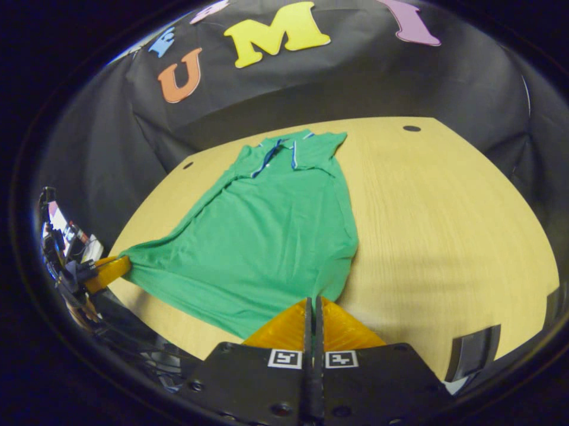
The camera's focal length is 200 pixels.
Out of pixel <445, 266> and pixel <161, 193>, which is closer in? pixel <445, 266>
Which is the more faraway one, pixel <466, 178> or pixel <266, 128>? pixel <266, 128>
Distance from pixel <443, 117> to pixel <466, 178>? 0.428 m
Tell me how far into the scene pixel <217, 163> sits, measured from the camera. 0.589 m
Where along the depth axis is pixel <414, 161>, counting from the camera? 0.296 m
